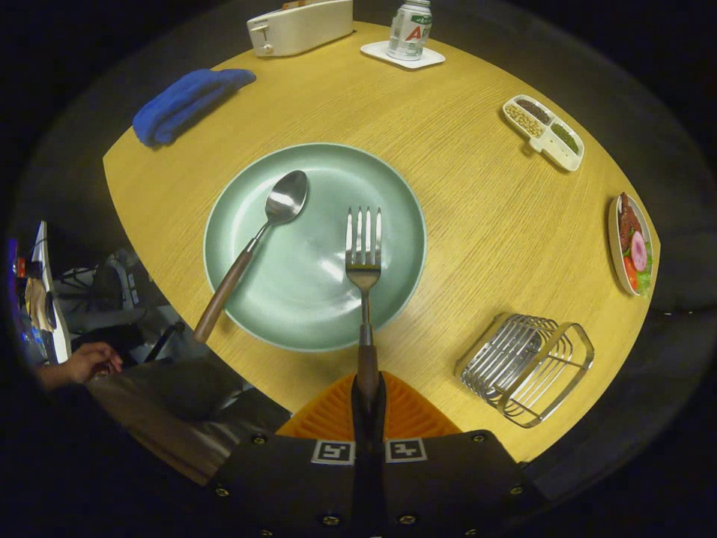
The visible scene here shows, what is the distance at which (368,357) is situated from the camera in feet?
0.444

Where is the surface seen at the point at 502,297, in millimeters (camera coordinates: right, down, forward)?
(153, 34, 228)

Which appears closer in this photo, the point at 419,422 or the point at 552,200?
the point at 419,422

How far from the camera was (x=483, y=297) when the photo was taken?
22.8 cm

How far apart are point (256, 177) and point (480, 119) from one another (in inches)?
12.06

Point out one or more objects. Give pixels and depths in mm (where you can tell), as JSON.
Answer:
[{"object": "green plate", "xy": [306, 313], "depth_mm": 216}, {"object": "fork", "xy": [363, 257]}]

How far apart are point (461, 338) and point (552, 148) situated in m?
0.350

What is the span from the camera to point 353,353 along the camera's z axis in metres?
0.220

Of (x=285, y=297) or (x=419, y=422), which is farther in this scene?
(x=285, y=297)

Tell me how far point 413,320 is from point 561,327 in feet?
0.446

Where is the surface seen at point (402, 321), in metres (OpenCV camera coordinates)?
(0.042, 0.056, 0.225)

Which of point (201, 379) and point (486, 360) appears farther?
point (201, 379)

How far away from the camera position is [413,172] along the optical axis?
0.241 m

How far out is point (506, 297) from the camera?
0.228 metres

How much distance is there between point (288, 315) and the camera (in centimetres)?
21.5

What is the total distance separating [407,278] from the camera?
0.209m

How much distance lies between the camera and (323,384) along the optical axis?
21.7 centimetres

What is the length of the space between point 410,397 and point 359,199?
197 millimetres
